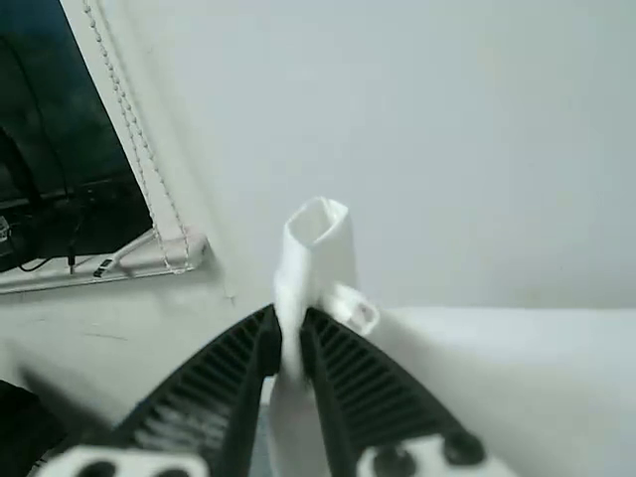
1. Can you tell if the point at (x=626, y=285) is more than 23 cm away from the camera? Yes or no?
yes
